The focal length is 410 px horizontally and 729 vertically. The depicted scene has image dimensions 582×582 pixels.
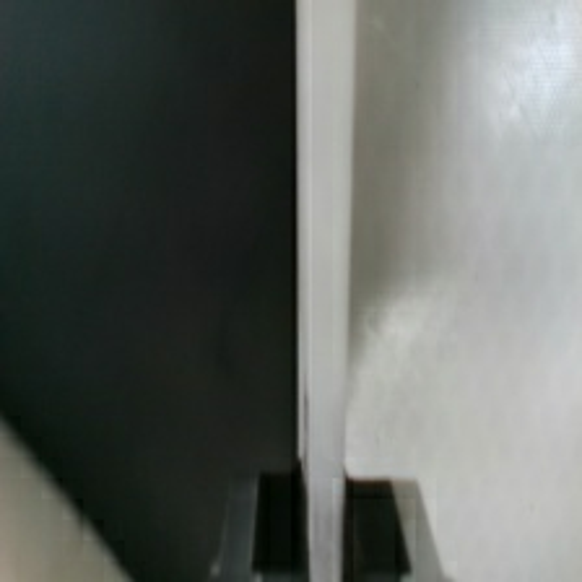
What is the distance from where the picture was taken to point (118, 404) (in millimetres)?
135

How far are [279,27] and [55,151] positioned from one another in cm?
6.7

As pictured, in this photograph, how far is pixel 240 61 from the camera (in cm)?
10.8

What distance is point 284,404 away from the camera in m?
0.130

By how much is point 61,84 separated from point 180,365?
56 millimetres

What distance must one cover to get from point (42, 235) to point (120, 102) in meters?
0.035

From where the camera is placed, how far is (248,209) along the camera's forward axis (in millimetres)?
117

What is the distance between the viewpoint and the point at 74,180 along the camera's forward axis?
118 mm

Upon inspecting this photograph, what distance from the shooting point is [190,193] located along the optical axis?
0.117 metres

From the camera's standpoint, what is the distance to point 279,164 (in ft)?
0.371

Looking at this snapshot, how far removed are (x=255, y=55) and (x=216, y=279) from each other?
3.8 centimetres

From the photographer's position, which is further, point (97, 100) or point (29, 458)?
point (29, 458)

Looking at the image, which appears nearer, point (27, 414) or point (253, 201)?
point (253, 201)

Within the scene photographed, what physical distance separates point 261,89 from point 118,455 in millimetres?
85

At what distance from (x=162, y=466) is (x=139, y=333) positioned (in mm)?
28

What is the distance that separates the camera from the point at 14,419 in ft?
0.456

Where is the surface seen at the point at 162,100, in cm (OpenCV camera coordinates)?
(-3.6, -2.9, 11.2)

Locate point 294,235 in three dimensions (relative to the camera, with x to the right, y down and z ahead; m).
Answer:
(0.000, -0.008, 0.117)

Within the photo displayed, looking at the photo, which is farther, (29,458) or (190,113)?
(29,458)

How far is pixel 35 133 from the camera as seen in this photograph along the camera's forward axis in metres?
0.116

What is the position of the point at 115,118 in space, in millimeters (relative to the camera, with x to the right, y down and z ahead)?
(-50, -26, 114)
